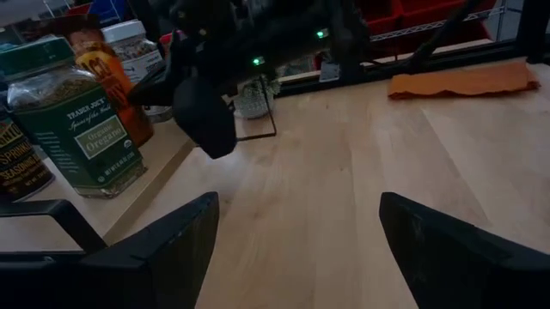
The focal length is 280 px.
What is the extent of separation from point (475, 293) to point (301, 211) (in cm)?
29.3

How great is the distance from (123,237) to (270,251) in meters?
0.167

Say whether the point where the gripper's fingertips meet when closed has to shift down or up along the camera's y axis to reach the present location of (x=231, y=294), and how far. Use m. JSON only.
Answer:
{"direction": "down", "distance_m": 0.119}

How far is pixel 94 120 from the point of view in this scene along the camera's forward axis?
0.187 metres

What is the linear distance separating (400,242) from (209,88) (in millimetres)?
175

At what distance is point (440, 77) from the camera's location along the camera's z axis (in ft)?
1.882

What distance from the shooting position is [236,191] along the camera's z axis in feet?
1.396

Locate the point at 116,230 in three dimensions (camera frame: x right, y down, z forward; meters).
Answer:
(-0.103, 0.047, 0.178)

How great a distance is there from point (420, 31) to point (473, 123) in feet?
5.612

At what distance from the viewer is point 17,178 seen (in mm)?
232

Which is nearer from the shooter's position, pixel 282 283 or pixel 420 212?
pixel 420 212

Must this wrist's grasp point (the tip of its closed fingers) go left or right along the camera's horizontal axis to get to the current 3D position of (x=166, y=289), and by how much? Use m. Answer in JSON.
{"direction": "left", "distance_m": 0.037}

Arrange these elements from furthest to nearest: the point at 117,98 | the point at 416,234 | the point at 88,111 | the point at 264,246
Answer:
1. the point at 264,246
2. the point at 117,98
3. the point at 88,111
4. the point at 416,234

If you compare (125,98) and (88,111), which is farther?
(125,98)

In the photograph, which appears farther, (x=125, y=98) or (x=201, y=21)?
(x=125, y=98)

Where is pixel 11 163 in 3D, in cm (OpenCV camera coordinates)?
(-22.0, 0.5, 22.8)

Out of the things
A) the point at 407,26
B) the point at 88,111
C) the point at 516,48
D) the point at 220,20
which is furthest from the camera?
the point at 407,26

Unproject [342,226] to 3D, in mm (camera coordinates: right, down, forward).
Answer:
(75, 79, 318)

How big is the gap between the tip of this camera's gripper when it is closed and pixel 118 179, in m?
0.160

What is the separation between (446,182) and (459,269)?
31.2cm

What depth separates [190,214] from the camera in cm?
8.4

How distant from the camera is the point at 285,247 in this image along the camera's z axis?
31.2cm

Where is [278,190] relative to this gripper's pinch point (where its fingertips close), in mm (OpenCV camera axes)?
(-7, 30, 293)

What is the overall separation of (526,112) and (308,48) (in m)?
0.393

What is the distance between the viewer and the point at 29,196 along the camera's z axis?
239 mm

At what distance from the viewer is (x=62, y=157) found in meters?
0.188

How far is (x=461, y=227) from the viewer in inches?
2.98
